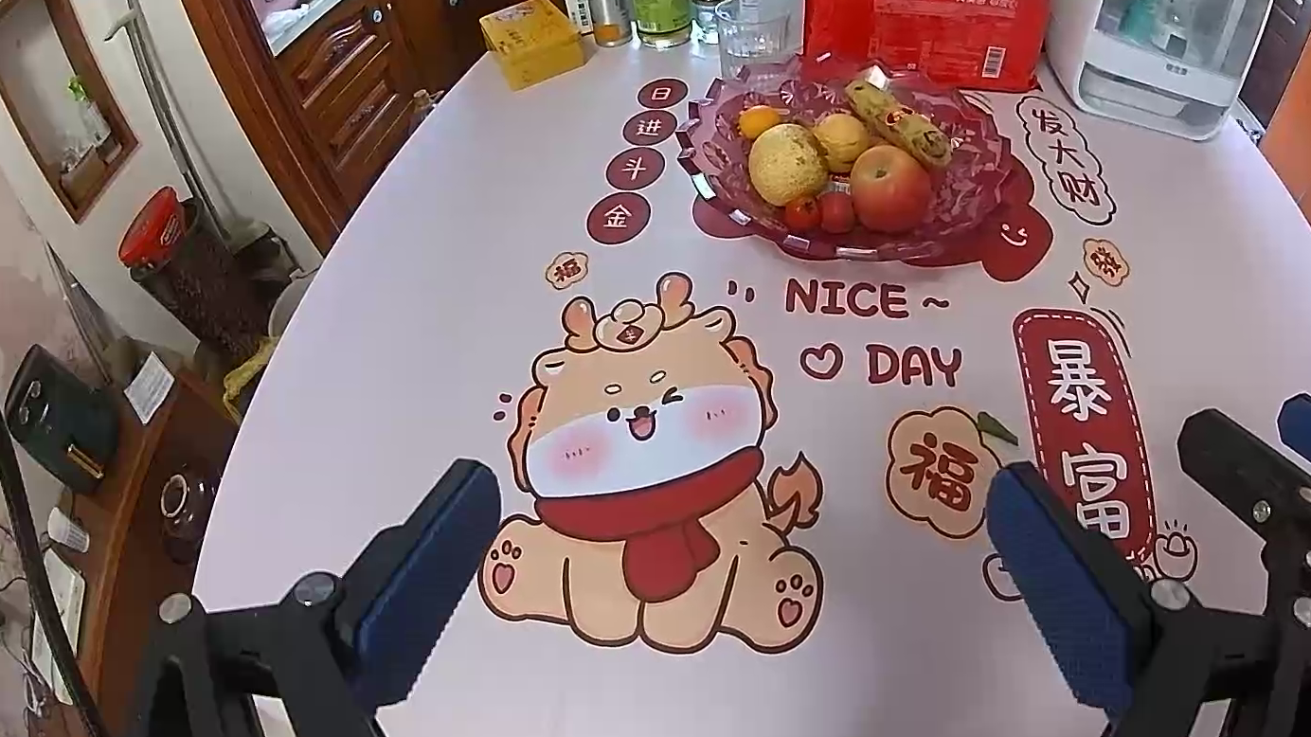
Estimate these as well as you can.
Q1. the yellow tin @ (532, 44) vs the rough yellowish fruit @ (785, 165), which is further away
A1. the yellow tin

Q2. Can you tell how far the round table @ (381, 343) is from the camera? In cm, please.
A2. around 40.8 cm

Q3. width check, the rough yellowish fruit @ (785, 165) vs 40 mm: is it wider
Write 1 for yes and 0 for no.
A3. 1

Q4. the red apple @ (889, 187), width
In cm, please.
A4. around 6.5 cm

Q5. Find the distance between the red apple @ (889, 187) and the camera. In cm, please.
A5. around 41.9 cm

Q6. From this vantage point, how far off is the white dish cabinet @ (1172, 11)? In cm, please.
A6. around 45.4 cm

